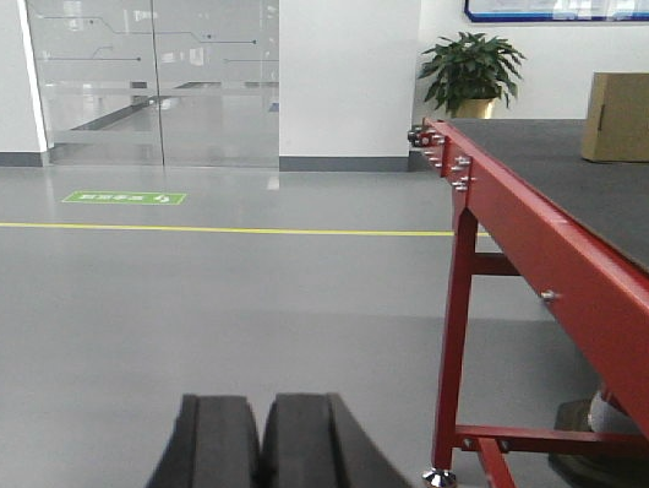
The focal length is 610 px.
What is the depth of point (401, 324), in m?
2.123
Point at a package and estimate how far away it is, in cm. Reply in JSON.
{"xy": [616, 117], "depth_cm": 110.1}
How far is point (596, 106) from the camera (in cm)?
111.1
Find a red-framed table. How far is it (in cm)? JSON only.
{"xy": [555, 247], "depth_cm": 75.1}
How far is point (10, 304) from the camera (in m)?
2.314
